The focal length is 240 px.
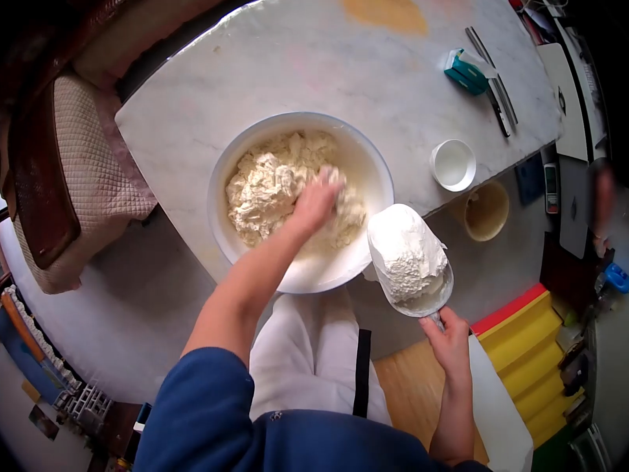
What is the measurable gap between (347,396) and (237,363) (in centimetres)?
32.7

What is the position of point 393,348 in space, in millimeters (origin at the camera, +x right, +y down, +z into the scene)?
(494, 700, 1348)

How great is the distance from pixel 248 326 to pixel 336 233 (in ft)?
1.069

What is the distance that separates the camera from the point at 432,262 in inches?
12.06

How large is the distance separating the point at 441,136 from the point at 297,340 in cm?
64.0

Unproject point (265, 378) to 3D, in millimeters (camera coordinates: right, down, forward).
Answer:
(-107, 309, 453)

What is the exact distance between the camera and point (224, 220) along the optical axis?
487mm

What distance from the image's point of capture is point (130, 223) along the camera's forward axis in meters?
0.827

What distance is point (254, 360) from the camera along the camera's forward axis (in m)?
0.488

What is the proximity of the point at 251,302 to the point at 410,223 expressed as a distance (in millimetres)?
241

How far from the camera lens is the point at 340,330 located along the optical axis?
677 mm

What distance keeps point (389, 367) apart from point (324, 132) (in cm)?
144.2

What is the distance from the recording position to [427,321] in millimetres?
338

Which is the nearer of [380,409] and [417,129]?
[380,409]

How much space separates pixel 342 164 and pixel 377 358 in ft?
4.729

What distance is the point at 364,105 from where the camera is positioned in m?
0.516

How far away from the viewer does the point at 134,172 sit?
2.595ft

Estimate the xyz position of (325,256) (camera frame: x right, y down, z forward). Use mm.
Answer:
(27, 49, 576)

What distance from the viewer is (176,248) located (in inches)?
38.44
